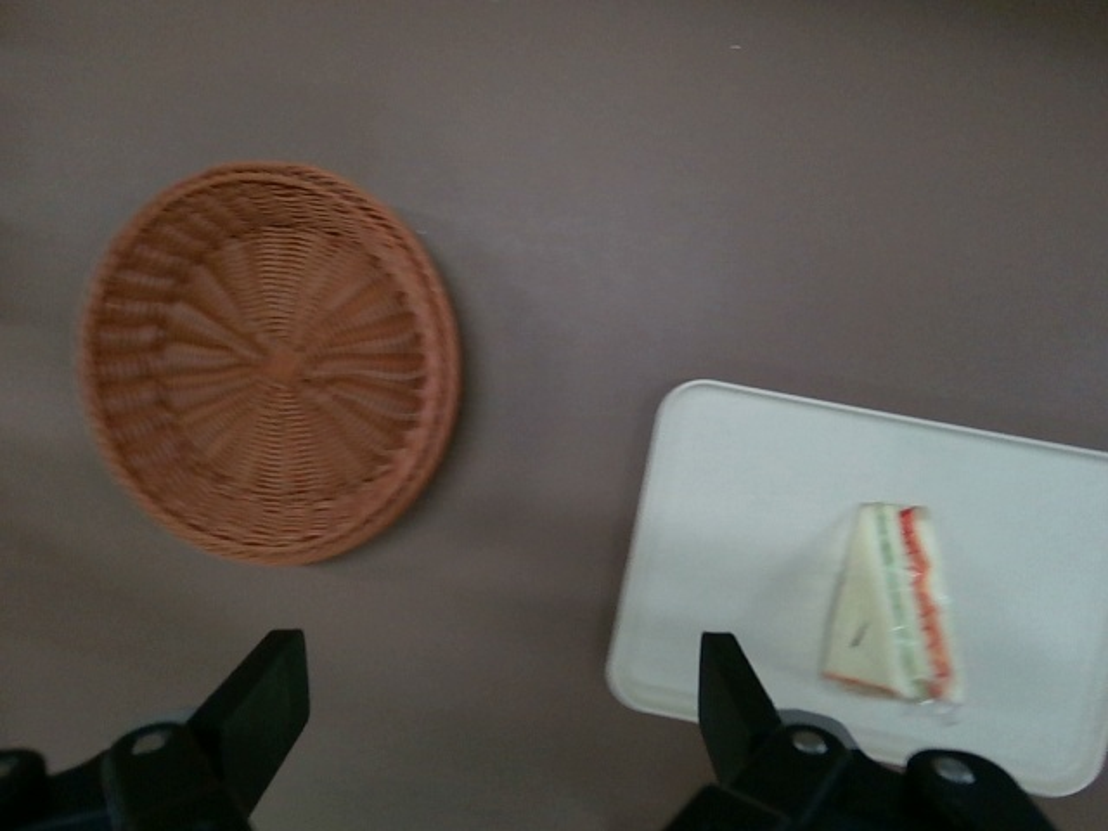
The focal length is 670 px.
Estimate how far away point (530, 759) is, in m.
0.547
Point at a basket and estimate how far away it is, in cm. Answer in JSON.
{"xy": [270, 373], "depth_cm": 52.8}
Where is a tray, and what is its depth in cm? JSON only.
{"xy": [759, 476], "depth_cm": 51.2}
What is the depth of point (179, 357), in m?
0.536
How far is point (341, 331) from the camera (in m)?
0.519
